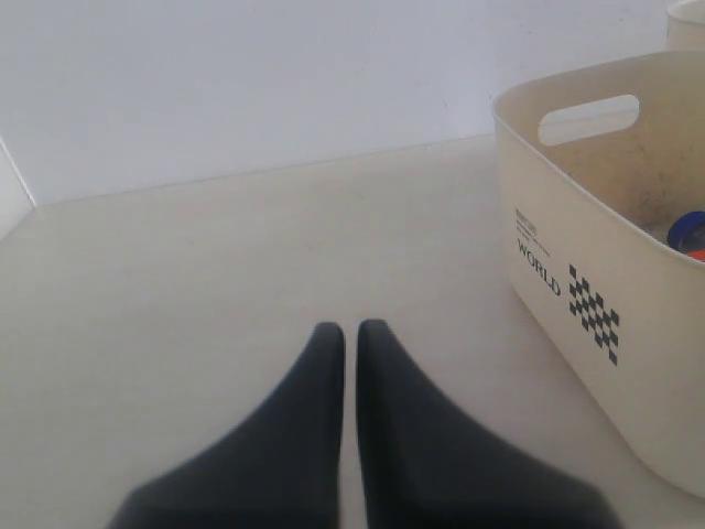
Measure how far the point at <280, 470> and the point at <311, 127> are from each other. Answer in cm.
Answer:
About 64.0 cm apart.
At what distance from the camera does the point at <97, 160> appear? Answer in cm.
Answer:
Roughly 70.0 cm.
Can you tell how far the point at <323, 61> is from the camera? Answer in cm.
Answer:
Close to 63.4 cm.
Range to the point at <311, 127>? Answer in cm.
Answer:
67.9 cm, roughly.
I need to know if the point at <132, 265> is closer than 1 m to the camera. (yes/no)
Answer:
yes
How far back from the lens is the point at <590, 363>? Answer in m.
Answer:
0.315 m or so.
